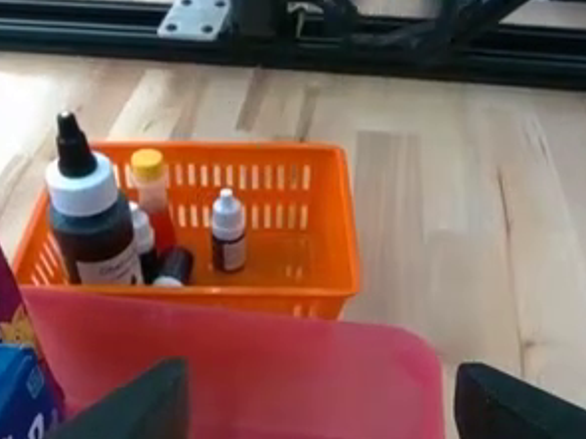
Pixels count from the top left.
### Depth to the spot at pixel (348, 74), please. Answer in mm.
534 mm

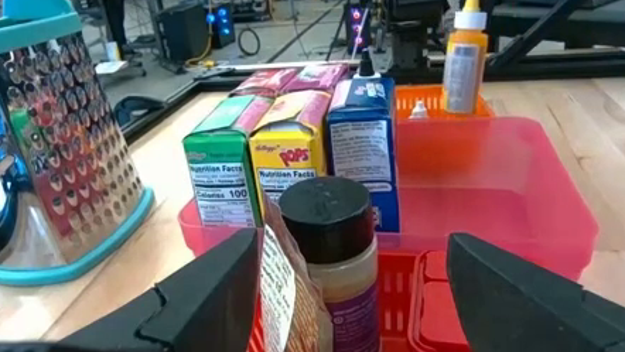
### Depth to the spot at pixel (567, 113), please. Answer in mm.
523 mm

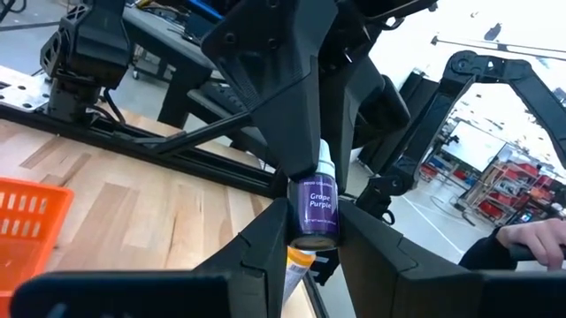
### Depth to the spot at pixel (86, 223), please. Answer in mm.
305 mm

